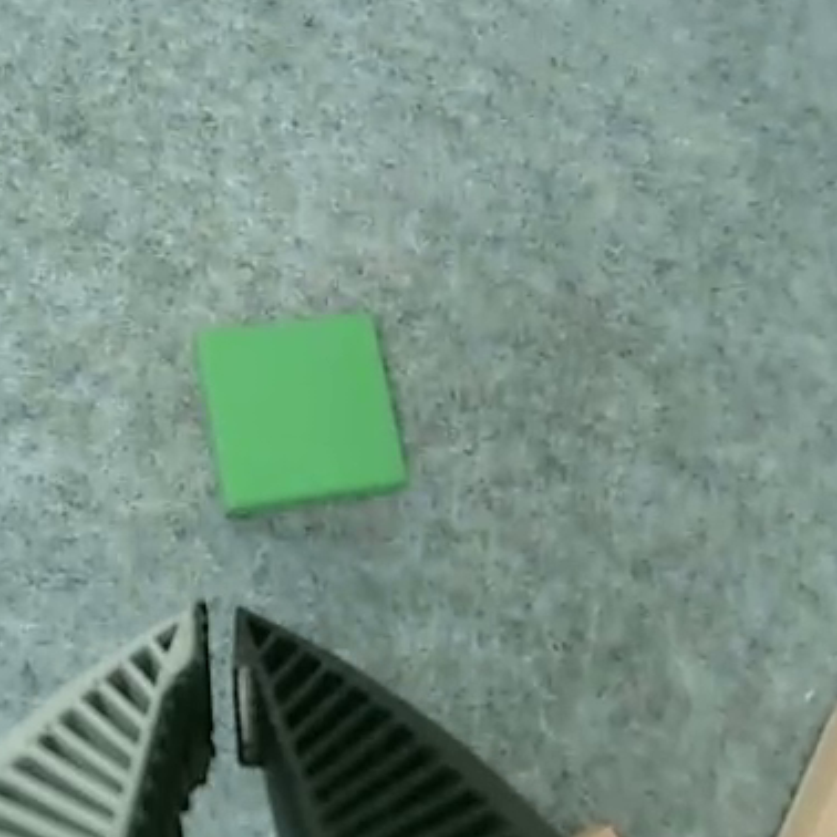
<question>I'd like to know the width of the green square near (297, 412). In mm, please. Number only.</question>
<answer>33</answer>
